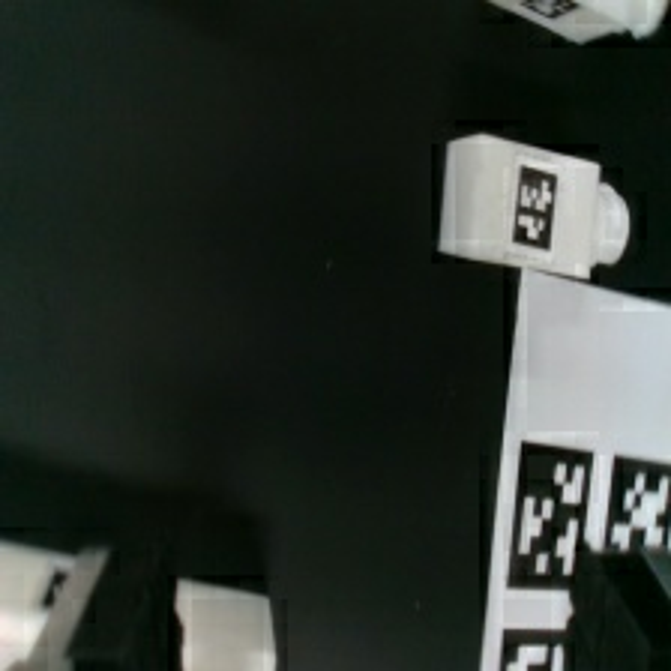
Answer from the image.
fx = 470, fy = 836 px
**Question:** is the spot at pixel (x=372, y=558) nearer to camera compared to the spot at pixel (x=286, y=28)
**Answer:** Nope

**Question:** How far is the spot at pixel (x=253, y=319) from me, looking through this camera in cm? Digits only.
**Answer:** 21.9

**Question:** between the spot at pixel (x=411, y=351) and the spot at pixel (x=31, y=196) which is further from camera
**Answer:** spot at pixel (x=411, y=351)

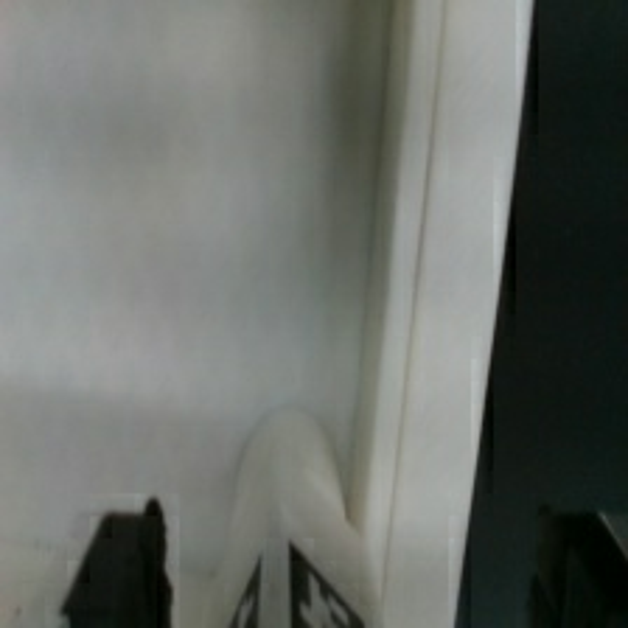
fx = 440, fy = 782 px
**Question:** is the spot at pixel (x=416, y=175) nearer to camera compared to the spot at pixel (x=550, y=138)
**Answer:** Yep

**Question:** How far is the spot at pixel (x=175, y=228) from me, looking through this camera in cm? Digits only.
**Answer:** 13.0

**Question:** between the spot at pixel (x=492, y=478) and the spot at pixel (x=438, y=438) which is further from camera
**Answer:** spot at pixel (x=492, y=478)

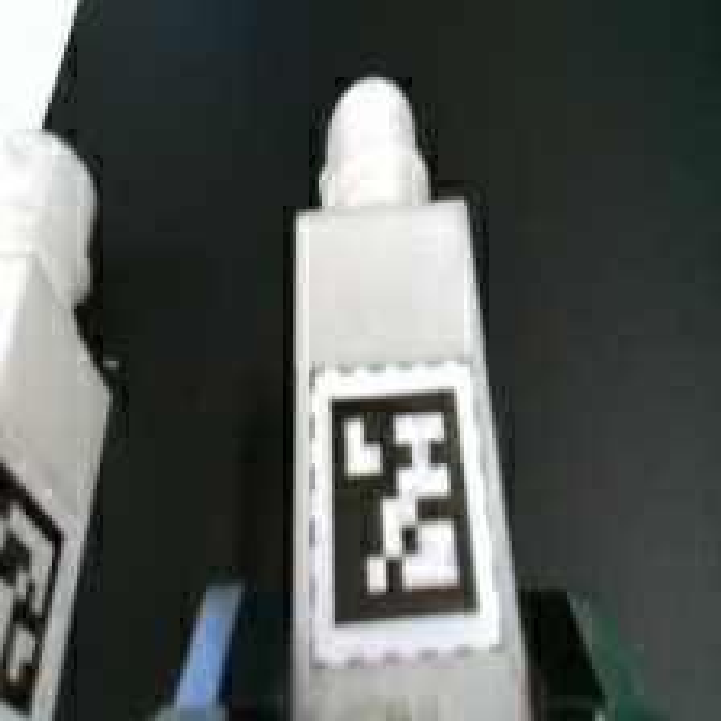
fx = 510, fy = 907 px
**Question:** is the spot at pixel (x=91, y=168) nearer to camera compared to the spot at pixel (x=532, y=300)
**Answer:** Nope

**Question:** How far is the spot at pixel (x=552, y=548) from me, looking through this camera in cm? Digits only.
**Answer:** 10.2

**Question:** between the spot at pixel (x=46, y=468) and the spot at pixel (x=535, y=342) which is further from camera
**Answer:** spot at pixel (x=535, y=342)

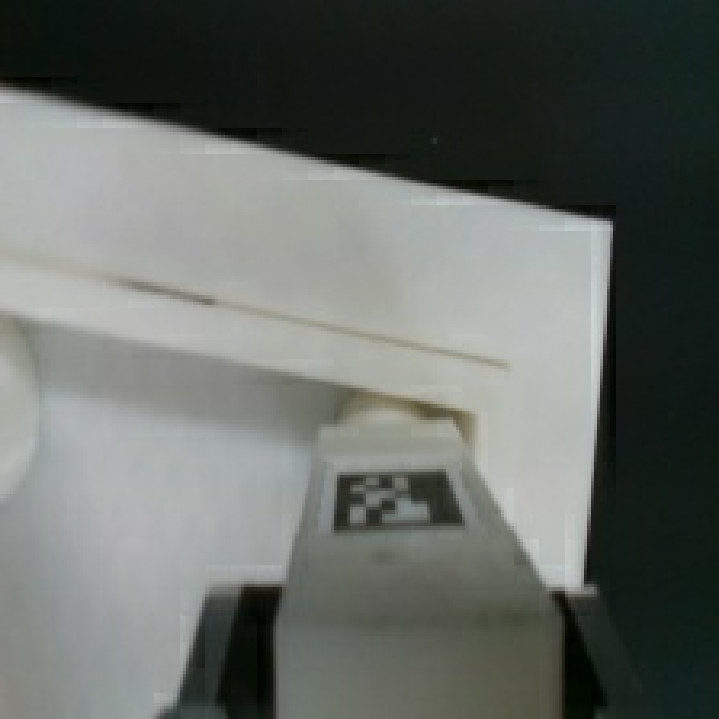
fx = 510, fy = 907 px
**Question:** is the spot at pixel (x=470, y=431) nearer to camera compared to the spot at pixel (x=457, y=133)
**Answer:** Yep

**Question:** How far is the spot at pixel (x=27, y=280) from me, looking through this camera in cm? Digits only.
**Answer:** 12.2

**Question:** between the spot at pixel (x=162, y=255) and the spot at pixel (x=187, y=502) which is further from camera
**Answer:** spot at pixel (x=187, y=502)

